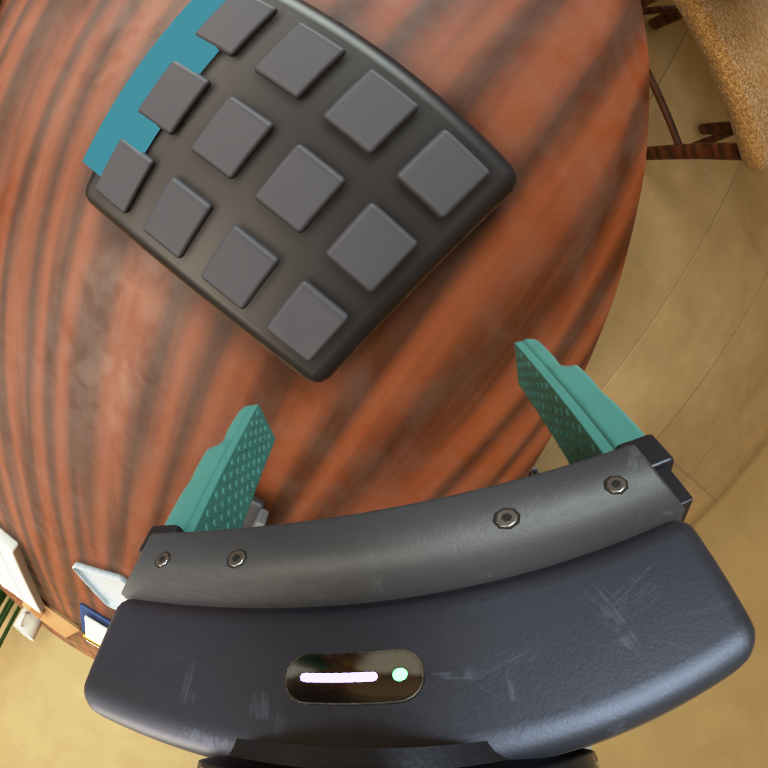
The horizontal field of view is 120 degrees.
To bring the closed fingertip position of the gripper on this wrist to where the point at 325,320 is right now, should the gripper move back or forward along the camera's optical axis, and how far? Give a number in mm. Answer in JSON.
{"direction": "forward", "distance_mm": 45}

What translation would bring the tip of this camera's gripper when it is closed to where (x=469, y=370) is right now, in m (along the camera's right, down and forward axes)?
(0.057, -0.013, 0.093)

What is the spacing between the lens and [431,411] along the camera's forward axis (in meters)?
0.261

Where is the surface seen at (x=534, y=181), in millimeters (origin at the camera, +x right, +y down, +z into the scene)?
(92, -123, 186)

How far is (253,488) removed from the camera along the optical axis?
13.1 centimetres

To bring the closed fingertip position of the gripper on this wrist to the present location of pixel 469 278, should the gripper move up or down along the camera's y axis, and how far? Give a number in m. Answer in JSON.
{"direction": "up", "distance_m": 0.070}

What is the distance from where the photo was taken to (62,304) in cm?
21.4

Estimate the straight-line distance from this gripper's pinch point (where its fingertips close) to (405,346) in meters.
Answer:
0.091

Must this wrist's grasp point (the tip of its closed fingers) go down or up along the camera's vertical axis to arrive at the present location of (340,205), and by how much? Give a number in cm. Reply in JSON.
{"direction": "up", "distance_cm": 9.7}

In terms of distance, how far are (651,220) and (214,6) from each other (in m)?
1.275

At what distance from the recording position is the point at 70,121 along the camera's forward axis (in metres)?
0.147

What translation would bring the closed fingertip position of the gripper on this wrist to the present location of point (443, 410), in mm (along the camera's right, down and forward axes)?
(42, 15, 108)

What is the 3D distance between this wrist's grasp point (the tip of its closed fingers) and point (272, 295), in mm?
94

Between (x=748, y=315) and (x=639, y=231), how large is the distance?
800mm

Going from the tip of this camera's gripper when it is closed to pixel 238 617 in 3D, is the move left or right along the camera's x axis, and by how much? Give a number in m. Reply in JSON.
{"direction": "left", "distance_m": 0.025}

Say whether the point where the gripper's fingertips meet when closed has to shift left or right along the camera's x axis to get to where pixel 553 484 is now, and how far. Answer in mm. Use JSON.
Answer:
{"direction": "right", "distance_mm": 29}

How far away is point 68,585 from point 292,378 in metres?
0.731

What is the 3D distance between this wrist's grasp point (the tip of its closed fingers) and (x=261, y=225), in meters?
0.115

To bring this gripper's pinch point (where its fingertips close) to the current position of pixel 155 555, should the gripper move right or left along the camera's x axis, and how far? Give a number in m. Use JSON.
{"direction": "left", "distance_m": 0.053}

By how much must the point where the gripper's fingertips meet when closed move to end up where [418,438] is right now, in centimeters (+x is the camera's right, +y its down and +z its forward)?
(2.5, 3.7, 12.0)
